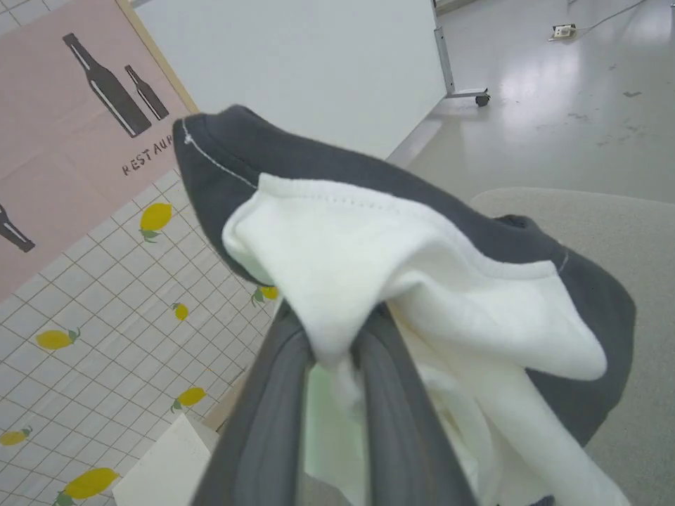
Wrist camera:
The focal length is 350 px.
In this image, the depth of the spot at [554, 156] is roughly 1.26 m.
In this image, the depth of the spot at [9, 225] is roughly 0.53 m.
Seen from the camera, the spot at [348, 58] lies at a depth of 1.18 m.
